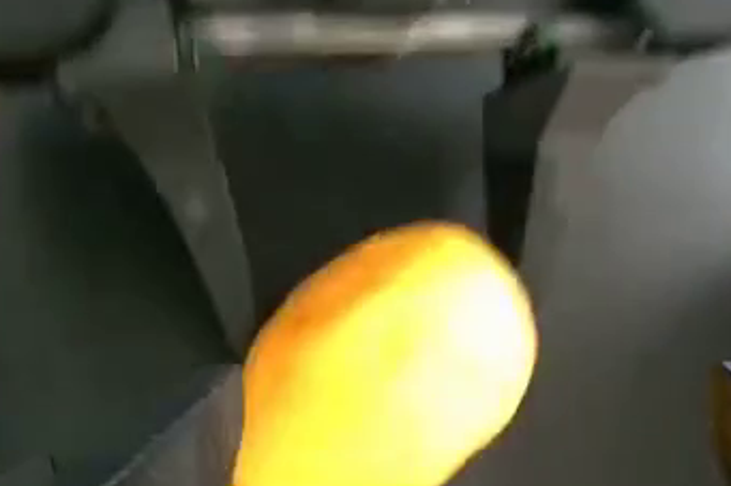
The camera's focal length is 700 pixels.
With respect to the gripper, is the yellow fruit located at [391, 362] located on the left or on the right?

I'm going with left.

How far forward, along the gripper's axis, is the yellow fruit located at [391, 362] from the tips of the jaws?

That'd be 0.035m.

